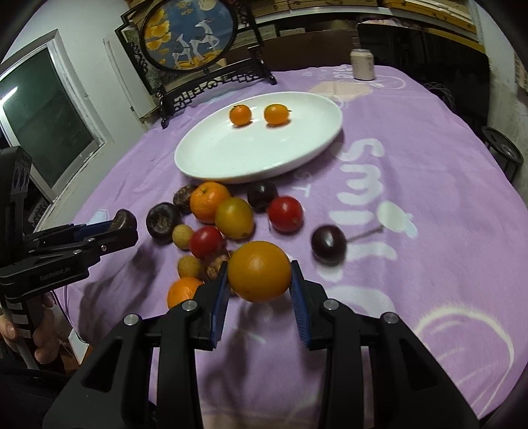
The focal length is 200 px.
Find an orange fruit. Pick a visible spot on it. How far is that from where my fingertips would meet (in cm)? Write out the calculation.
Where the fingertips would meet: at (263, 271), depth ~ 12.9 cm
Orange fruit: at (258, 271), depth ~ 9.7 cm
Ahead = object depth - fingertip depth = 9.7 - 12.9 = -3.2 cm
Right of the fingertips ~ -0.2 cm
Down from the fingertips ~ -0.9 cm
Total distance = sqrt(ahead**2 + right**2 + down**2) = sqrt((-3.2)**2 + (-0.2)**2 + (-0.9)**2) = 3.3 cm
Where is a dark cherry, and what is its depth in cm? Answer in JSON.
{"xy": [328, 244], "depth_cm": 13.8}
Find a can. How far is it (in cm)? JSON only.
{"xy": [362, 64], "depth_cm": 37.0}
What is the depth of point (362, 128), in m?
0.250
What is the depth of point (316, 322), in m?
0.068
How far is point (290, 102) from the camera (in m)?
0.331
